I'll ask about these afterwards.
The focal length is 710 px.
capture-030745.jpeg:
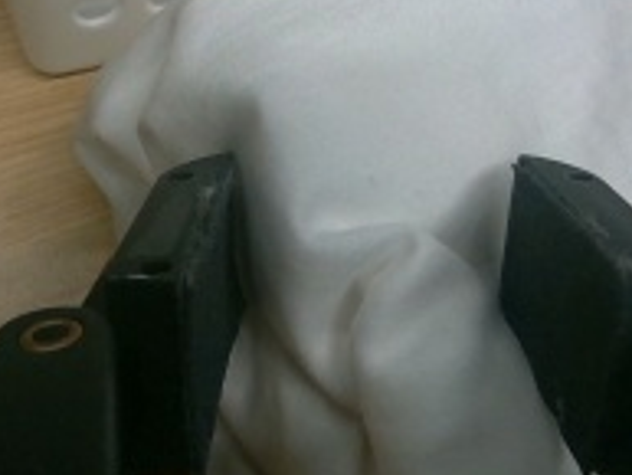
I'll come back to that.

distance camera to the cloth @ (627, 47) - 0.118 m
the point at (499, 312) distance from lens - 0.097 m
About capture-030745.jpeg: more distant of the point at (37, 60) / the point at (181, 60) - The point at (37, 60)
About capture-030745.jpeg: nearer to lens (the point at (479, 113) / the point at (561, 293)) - The point at (561, 293)
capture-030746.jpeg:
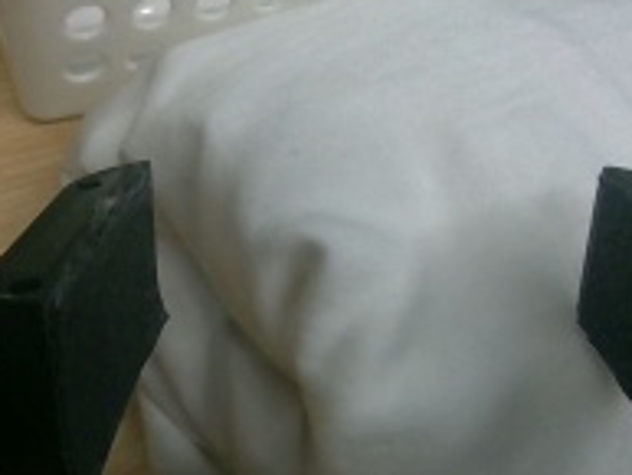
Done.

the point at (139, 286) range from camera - 0.096 m
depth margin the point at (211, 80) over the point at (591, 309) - 0.038 m
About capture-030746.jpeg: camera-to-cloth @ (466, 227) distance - 0.112 m
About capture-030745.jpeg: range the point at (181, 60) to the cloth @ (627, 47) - 0.074 m
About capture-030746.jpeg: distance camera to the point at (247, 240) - 0.113 m
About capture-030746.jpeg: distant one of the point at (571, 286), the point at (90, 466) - The point at (571, 286)
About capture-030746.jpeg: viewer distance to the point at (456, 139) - 0.137 m
